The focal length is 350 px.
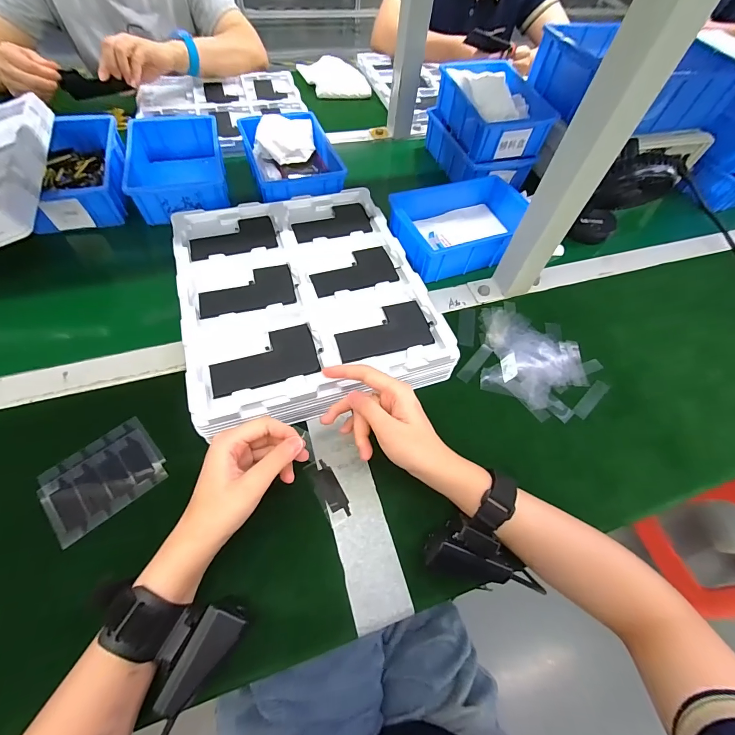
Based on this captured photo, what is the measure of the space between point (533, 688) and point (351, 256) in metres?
1.10

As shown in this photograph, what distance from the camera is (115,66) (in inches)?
23.70

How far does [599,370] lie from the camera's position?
436mm

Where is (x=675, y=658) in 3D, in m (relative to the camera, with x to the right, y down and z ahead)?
(0.220, 0.207, 0.249)

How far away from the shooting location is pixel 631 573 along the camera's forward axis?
278 mm

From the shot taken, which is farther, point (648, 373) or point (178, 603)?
point (648, 373)

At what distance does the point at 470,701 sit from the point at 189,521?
15.64 inches

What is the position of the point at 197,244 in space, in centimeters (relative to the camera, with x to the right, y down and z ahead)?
(-21.5, -15.5, 44.1)

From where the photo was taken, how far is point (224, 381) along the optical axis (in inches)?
13.57

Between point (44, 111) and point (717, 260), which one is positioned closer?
point (44, 111)

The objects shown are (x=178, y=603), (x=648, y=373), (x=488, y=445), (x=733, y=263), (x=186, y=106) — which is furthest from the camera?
(x=186, y=106)

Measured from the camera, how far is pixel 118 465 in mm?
339

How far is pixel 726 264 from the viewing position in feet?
1.80

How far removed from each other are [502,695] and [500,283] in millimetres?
1034

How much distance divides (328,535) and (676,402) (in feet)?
1.46

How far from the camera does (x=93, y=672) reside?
224 millimetres

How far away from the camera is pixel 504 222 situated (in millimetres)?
565

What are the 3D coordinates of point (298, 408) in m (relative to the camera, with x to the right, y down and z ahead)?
(-0.068, 0.041, 0.345)

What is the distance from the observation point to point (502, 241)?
48.6 centimetres

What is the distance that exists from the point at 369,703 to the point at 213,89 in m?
1.07

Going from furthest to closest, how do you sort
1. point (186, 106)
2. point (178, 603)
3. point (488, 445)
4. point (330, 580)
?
point (186, 106), point (488, 445), point (330, 580), point (178, 603)

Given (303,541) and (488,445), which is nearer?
(303,541)

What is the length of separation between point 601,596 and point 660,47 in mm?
430
